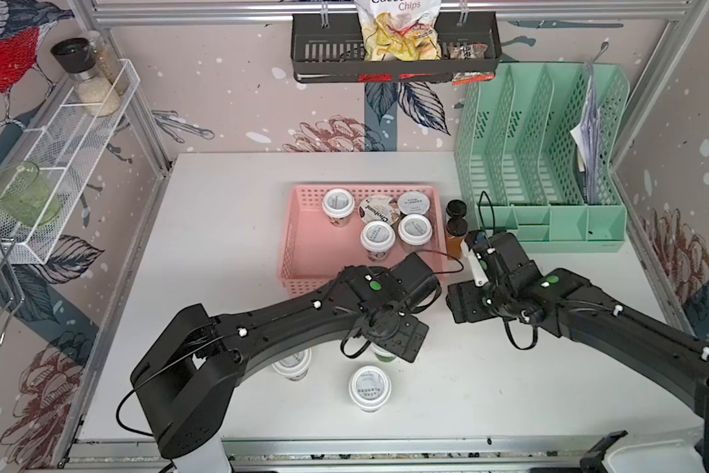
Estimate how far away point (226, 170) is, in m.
1.23
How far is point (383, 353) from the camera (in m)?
0.91
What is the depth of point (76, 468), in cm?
81.0
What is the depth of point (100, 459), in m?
0.82
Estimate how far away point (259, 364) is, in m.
0.48
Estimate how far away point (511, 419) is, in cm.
84.2
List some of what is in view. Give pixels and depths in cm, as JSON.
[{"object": "green foil-lid yogurt cup", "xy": [411, 203], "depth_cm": 106.3}, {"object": "green plastic file organizer", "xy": [533, 145], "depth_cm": 112.1}]
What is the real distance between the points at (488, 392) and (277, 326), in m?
0.53
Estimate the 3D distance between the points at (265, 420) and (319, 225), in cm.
42.5
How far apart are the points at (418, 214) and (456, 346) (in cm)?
28.2
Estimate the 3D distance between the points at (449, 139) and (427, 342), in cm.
56.4
